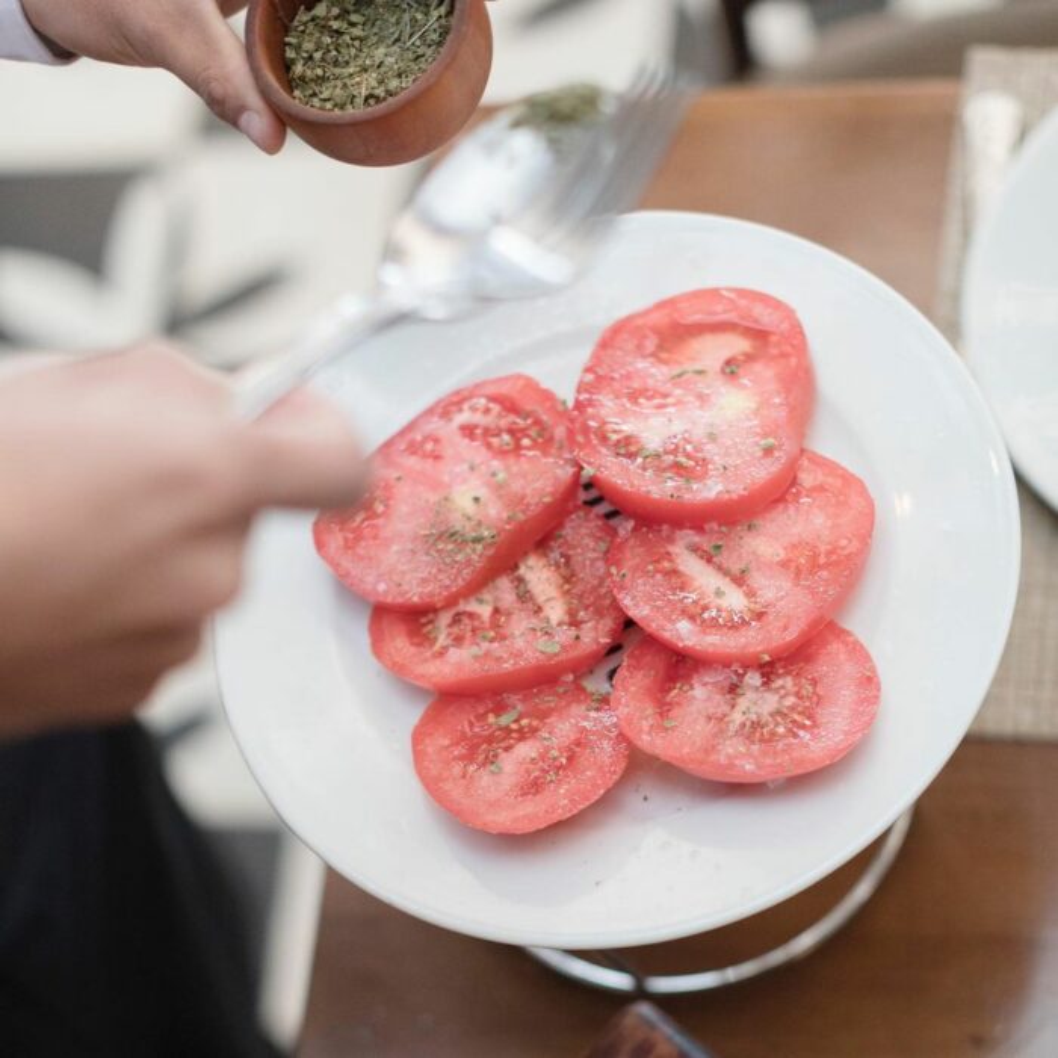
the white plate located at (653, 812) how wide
265 millimeters

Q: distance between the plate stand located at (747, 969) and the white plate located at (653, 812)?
86 millimeters

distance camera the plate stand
697 millimeters

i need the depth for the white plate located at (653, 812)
648 millimeters

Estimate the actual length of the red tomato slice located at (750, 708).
83 millimeters

